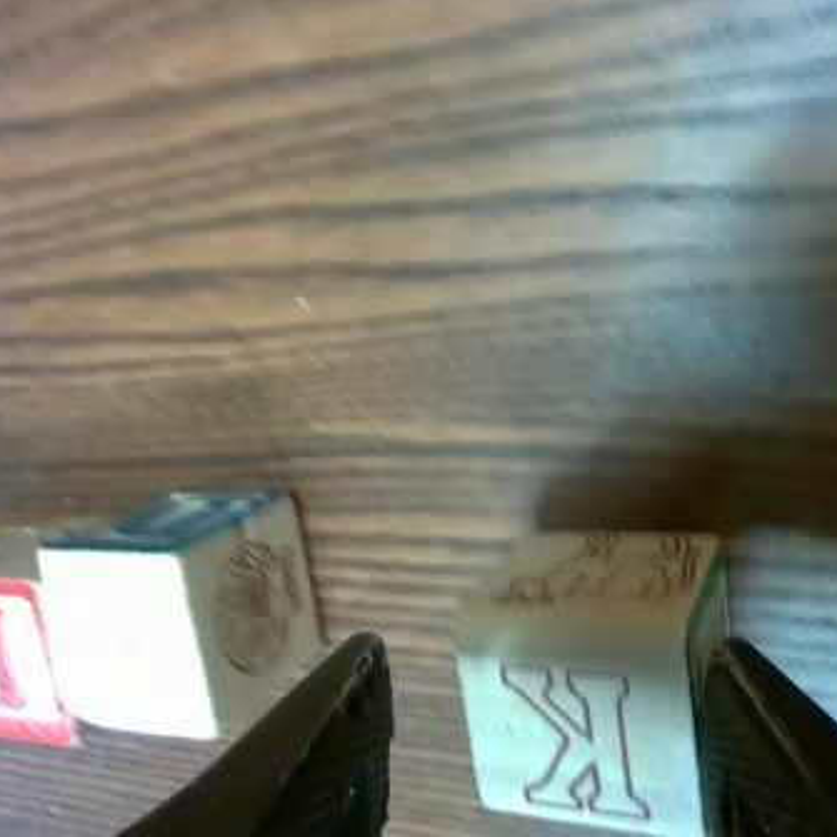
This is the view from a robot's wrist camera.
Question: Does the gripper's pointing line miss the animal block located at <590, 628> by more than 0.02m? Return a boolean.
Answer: False

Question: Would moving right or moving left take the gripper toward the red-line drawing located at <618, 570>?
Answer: Right.

